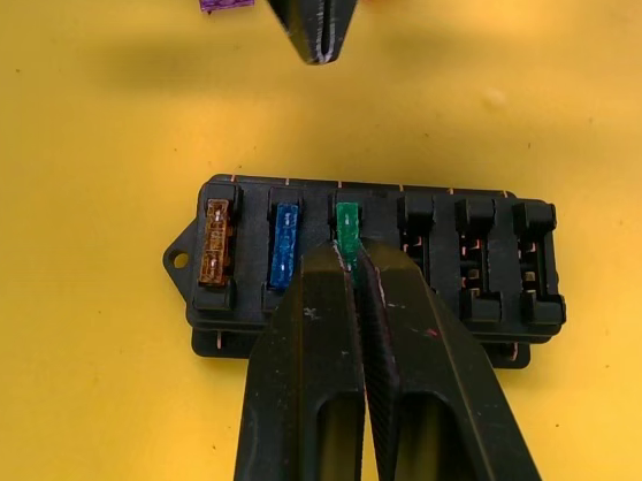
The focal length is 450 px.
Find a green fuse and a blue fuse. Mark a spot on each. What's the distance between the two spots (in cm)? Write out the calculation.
Green fuse: at (346, 211), depth ≈ 10.8 cm
Blue fuse: at (285, 228), depth ≈ 11.1 cm
Offset across the image ≈ 1.5 cm
Depth offset = 11.1 - 10.8 = 0.3 cm
Total distance = sqrt(offset across the image^2 + depth offset^2) = sqrt(1.5^2 + 0.3^2) = 1.5 cm
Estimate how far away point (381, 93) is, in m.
0.152
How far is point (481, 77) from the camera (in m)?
0.156
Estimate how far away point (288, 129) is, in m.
0.147
